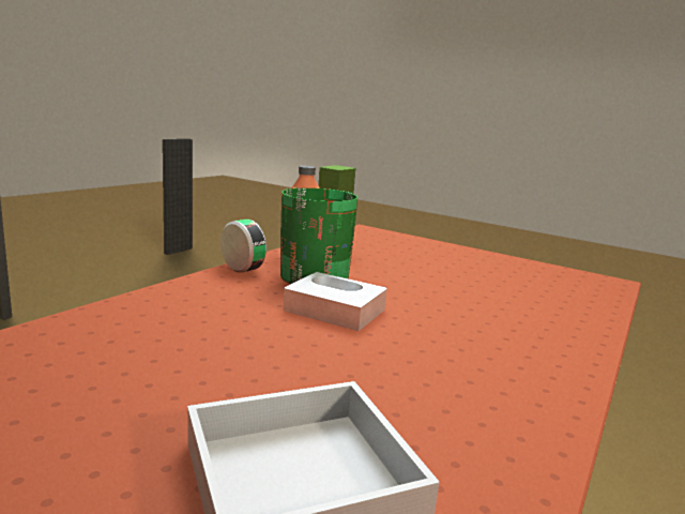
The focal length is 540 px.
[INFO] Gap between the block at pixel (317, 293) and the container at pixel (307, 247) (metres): 0.016
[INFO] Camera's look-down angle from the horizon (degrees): 16
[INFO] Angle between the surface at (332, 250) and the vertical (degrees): 2
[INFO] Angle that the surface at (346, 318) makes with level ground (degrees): 90
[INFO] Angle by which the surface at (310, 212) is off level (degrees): 90
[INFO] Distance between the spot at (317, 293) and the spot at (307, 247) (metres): 0.118
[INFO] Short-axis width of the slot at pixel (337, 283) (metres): 0.044
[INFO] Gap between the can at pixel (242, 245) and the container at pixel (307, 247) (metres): 0.023
